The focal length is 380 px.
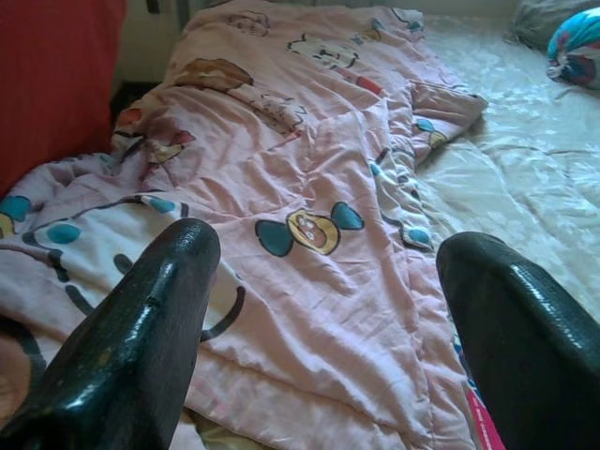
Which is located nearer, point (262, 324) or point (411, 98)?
point (262, 324)

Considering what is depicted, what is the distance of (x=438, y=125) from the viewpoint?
0.719 m

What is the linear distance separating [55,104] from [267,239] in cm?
31.1

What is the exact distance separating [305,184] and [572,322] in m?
0.471

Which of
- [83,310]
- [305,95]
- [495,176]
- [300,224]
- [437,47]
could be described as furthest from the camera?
[437,47]

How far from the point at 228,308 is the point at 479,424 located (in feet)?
0.859

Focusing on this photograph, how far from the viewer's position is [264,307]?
0.383 meters

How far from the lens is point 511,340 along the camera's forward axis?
2.77 inches

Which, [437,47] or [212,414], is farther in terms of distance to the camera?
[437,47]

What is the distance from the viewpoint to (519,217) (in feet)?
1.962

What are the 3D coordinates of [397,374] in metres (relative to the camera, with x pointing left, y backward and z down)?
(-0.093, -0.366, 0.146)

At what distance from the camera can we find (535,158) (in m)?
0.732

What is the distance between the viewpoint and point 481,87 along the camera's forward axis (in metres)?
0.938

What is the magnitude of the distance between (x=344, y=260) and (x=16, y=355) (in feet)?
1.067

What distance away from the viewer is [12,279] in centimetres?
29.5

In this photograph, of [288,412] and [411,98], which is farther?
[411,98]

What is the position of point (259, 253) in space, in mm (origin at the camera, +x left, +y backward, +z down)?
(50, -432, 33)

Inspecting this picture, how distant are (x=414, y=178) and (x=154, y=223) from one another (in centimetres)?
39.2

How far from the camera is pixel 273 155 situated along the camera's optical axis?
0.563 meters

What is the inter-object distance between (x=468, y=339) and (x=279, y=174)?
46.4 cm

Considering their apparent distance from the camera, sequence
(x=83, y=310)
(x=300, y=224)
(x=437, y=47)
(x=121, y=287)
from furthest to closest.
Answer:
(x=437, y=47)
(x=300, y=224)
(x=83, y=310)
(x=121, y=287)

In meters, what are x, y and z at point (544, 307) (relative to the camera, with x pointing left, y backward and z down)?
(-0.041, -0.064, 0.014)

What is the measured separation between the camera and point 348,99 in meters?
0.780
